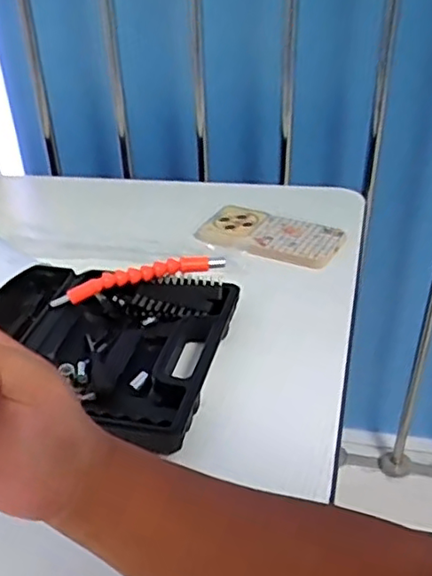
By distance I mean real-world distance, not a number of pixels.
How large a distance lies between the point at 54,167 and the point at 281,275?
546mm

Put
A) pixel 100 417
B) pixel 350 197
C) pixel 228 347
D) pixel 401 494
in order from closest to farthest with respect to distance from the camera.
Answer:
1. pixel 100 417
2. pixel 228 347
3. pixel 350 197
4. pixel 401 494

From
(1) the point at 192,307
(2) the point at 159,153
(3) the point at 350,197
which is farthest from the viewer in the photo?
(2) the point at 159,153

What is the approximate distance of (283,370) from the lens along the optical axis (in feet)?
2.593

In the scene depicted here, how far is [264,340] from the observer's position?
0.766 meters

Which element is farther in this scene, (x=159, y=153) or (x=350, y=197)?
(x=159, y=153)

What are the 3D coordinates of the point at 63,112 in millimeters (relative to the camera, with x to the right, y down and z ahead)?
(-245, -277, 1037)

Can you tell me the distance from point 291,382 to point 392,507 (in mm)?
572

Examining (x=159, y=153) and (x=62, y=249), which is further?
(x=159, y=153)

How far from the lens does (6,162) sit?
1.165 meters

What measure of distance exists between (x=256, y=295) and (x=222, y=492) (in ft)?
1.363

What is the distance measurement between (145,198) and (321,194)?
0.265 m

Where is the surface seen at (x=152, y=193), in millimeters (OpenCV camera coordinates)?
(-95, -137, 951)

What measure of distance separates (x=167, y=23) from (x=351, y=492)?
872mm

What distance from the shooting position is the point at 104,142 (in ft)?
3.469

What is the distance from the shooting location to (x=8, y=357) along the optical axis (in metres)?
0.268

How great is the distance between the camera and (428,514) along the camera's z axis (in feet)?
4.009

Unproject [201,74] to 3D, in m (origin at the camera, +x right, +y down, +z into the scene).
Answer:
(-0.023, -0.308, 0.974)

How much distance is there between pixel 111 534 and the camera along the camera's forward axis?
295mm

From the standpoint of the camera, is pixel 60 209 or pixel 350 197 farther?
pixel 60 209

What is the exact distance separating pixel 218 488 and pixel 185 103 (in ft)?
2.558

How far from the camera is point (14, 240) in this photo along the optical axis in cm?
76.8

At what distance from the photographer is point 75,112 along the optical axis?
103.5 centimetres
